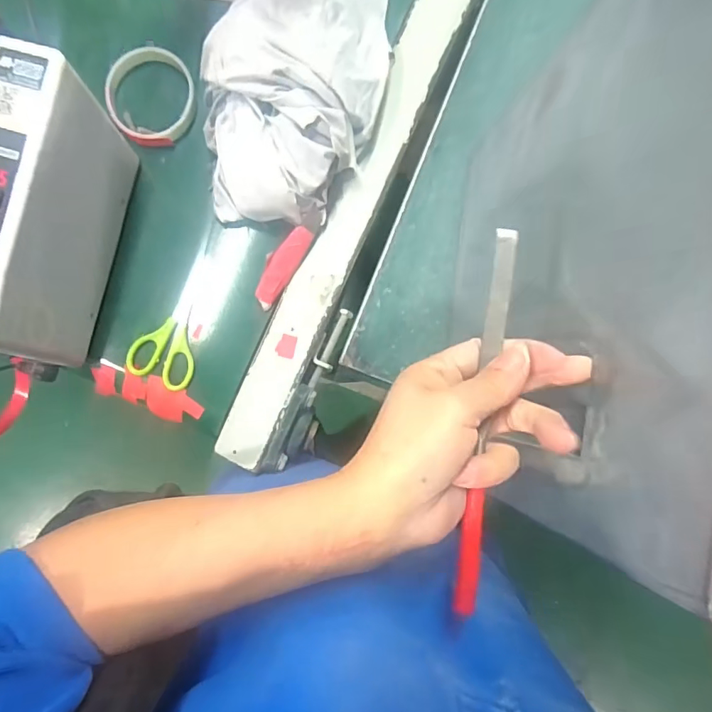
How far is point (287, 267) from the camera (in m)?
0.448
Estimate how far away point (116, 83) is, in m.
0.446
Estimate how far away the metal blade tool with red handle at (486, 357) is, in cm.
22.9
